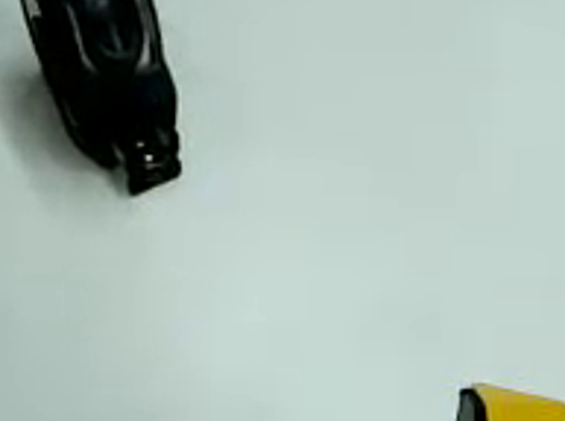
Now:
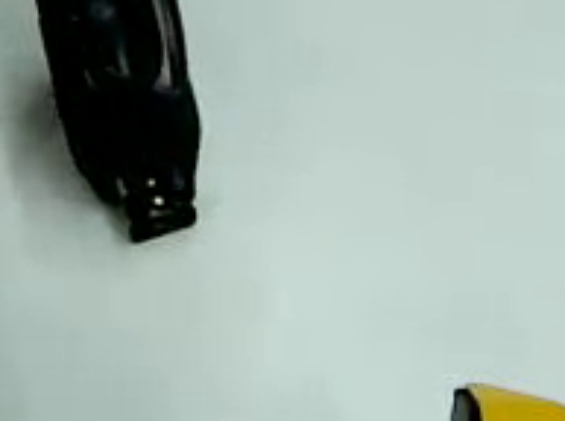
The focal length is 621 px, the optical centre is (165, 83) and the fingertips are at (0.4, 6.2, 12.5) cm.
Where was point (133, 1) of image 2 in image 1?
out of view
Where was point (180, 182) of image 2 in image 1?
[165, 140]
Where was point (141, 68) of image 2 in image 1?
[131, 49]
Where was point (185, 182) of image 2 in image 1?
[170, 140]
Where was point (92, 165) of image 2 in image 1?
[86, 136]
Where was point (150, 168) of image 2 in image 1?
[138, 132]
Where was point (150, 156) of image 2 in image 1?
[138, 122]
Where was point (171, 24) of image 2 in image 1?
[148, 13]
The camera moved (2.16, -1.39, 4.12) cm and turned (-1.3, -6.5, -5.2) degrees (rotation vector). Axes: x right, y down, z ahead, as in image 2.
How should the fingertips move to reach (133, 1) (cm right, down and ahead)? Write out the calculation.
Match in image 1: out of view, so can't triangulate
Depth by eye ≈ 19.4 cm
Right of the camera = (x - centre x) × depth / focal length = (133 - 165) × 19.4 / 621 = -1.0 cm
Down from the camera = (y - centre y) × depth / focal length = (1 - 83) × 19.4 / 621 = -2.6 cm
From the fingertips = (right, down, depth) - fingertips = (-1.0, -2.6, 19.4) - (0.4, 6.2, 12.5) = (-1.4, -8.8, 6.9) cm
Would closing now pinch that exact spot? no
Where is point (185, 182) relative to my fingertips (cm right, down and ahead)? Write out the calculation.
Match in image 1: (170, 140)
Lens distortion: small
Corrected for the turn = (170, 140) rotated by (1.3, 6.5, 5.2) degrees = (236, 130)
Disparity in y = 130 - 182 = -52 px
Pixels from centre = 130 - 83 = 47 px
Depth = (focal length × move down - pixels from centre × move ahead) / disparity = (621 × (-1.39) - 47 × 4.12) / (-52) = (-863.19 - 193.64) / (-52) = -1056.83 / (-52) = 20.3 cm
Right of the camera = (x - centre x) × depth / focal length = (185 - 165) × 20.3 / 621 = 0.7 cm
Down from the camera = (y - centre y) × depth / focal length = (182 - 83) × 20.3 / 621 = 3.2 cm
From the fingertips = (right, down, depth) - fingertips = (0.7, 3.2, 20.3) - (0.4, 6.2, 12.5) = (0.3, -3.0, 7.8) cm
Would closing now pinch that exact spot? no
